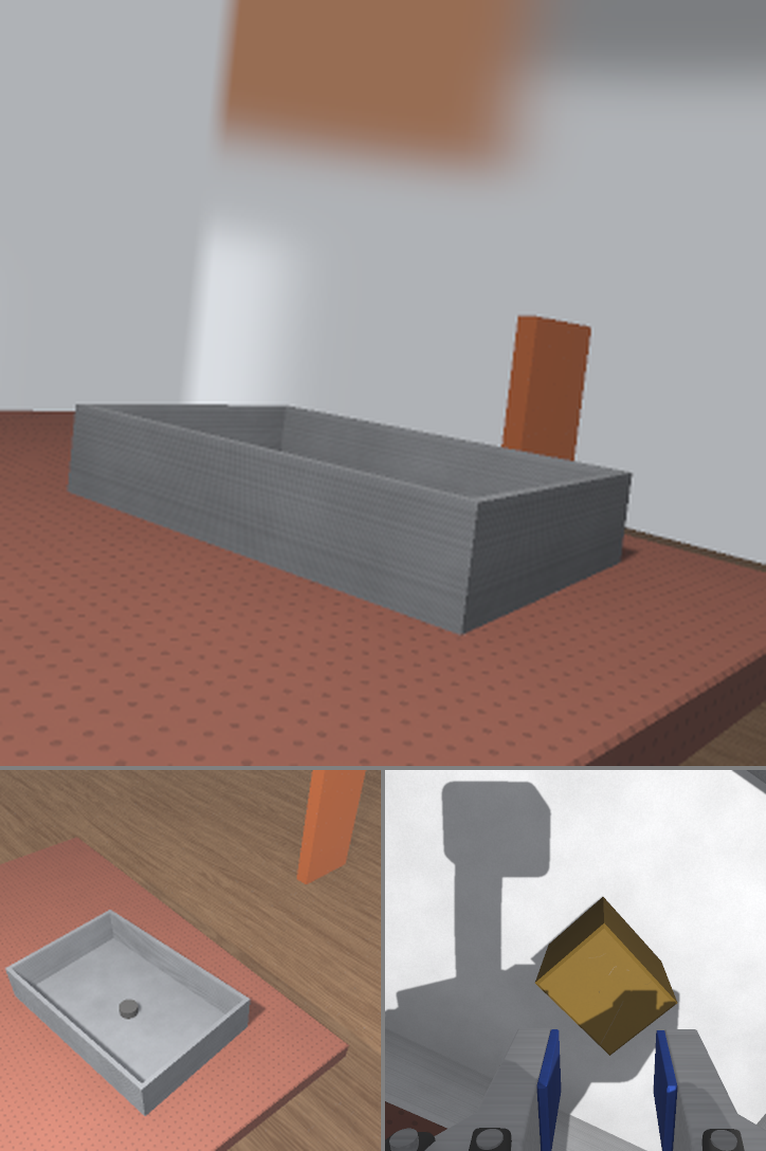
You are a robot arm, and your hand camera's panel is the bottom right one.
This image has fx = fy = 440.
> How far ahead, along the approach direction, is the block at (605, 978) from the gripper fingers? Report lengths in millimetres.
42
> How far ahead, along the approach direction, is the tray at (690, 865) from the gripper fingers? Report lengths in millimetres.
92
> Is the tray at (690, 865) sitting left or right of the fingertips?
right
